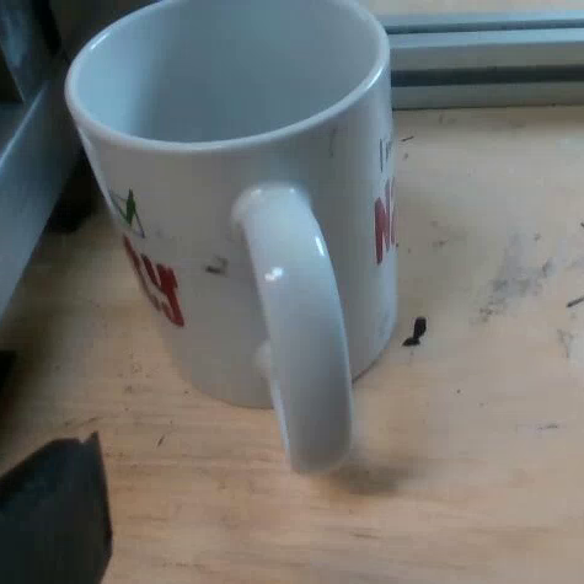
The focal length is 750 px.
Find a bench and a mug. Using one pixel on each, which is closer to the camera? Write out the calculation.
Bench: at (526, 369), depth ≈ 23.7 cm
Mug: at (231, 246), depth ≈ 18.5 cm
Comparison: 18.5 < 23.7
Answer: mug
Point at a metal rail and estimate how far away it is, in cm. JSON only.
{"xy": [551, 55], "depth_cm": 31.9}
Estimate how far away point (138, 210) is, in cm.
18.4
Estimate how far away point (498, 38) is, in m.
0.32
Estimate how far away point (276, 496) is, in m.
0.21
